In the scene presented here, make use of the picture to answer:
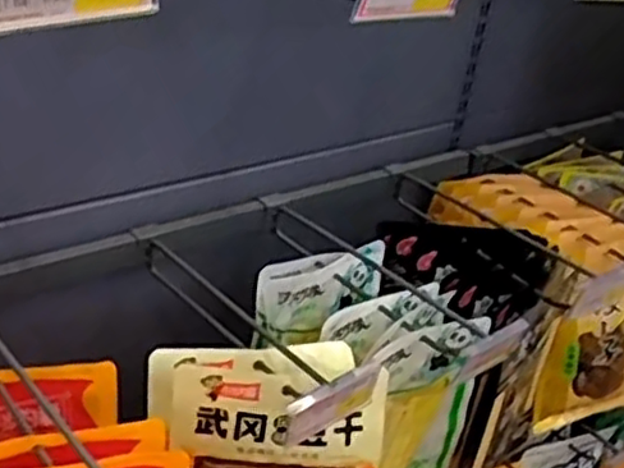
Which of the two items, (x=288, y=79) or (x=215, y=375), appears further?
(x=288, y=79)

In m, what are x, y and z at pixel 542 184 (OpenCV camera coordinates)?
(0.277, -0.059, 0.985)

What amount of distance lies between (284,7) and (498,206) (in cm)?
40.0

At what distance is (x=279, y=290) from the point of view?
0.77 metres

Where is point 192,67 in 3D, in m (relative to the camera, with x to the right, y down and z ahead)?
(-0.108, -0.150, 0.728)

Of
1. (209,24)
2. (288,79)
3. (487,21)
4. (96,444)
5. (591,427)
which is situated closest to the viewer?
(96,444)

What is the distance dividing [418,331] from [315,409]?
177 millimetres

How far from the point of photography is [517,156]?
1.11 metres

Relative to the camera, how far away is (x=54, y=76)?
0.65 metres

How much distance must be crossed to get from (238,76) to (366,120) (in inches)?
7.09

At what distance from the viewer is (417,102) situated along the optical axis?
919 millimetres

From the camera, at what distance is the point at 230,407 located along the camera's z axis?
0.63 meters

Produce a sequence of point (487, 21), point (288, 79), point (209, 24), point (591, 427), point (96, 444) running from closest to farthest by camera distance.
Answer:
1. point (96, 444)
2. point (209, 24)
3. point (288, 79)
4. point (487, 21)
5. point (591, 427)

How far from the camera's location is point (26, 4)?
0.31m

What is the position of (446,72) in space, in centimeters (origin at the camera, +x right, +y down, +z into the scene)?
(15.3, -18.3, 92.5)

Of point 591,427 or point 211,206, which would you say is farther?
point 591,427

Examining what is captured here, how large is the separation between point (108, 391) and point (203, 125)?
26.7cm

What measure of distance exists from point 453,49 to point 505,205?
207 mm

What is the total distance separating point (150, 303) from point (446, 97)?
1.387ft

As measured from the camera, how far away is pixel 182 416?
637 mm

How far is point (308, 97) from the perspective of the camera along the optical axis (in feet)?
2.68

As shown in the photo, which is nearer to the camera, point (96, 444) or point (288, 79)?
point (96, 444)

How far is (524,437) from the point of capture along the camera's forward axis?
989 millimetres
